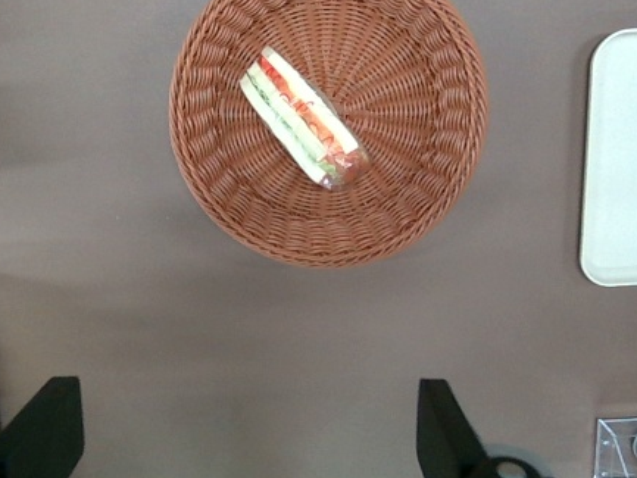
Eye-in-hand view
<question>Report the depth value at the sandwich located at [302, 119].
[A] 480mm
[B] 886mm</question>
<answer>A</answer>
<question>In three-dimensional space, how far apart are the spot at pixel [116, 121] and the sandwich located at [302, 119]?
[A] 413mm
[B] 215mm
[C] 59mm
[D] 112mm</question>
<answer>B</answer>
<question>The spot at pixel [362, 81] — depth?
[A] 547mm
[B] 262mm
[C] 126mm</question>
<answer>A</answer>
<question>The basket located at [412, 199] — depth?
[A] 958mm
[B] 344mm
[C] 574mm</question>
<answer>C</answer>
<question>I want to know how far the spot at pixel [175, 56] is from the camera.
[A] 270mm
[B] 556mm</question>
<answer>B</answer>
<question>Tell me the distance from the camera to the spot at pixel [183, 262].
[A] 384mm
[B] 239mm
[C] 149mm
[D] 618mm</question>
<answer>D</answer>
